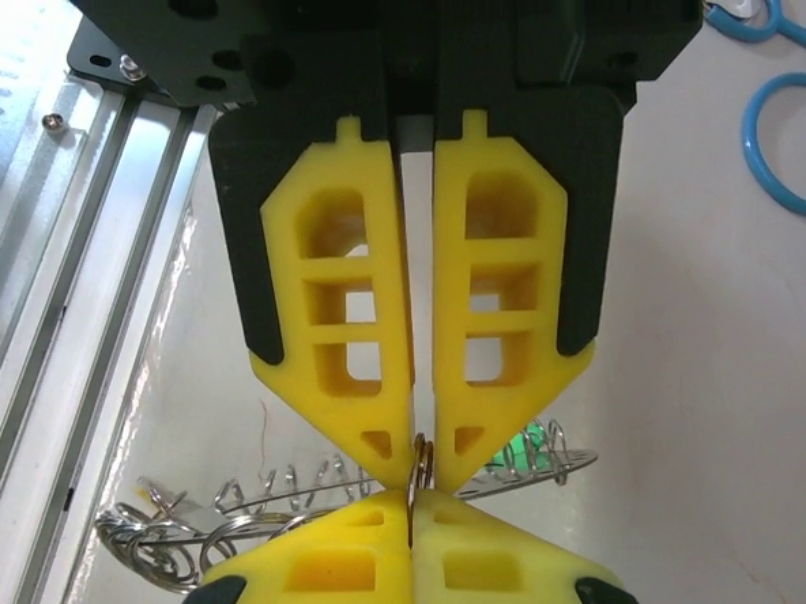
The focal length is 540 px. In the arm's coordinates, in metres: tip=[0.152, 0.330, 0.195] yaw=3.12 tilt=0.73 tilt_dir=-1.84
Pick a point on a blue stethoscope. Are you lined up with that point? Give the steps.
Blue stethoscope: pixel (794, 136)
Where the gripper would land if it went straight down: (330, 476)
Error right in the picture ≈ 0.319 m
Error up in the picture ≈ 0.232 m
Picture right, in the arm's axes = (cos(yaw), sin(yaw)) = (cos(3.12), sin(3.12)) = (-1.000, 0.022)
Picture up, in the arm's axes = (-sin(yaw), cos(yaw)) = (-0.022, -1.000)
Move = error right * picture right + error up * picture up = 0.319 * (-1.000, 0.022) + 0.232 * (-0.022, -1.000) = (-0.324, -0.225) m
New position = tip + move = (0.152, 0.330) + (-0.324, -0.225) = (-0.172, 0.105) m
Distance to move = sqrt((-0.324)^2 + (-0.225)^2) = 0.394 m
Lined up (within 0.02 m)? 0.394 >= 0.02, so no
